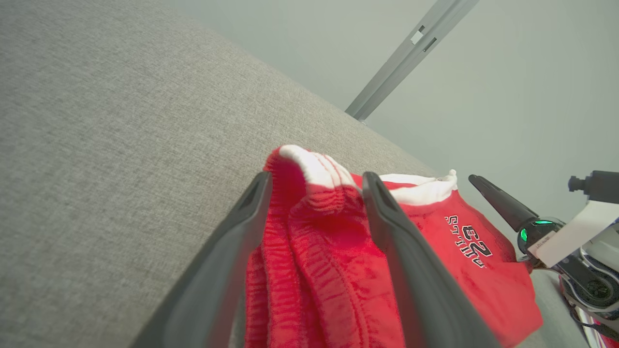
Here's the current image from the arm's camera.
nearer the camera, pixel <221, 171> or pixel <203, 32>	pixel <221, 171>
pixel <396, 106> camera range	64.5 centimeters
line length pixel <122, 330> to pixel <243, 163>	10.1 centimeters
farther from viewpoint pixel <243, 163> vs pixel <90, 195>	pixel <243, 163>
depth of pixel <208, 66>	20.6 centimeters
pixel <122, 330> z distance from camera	7.9 centimeters
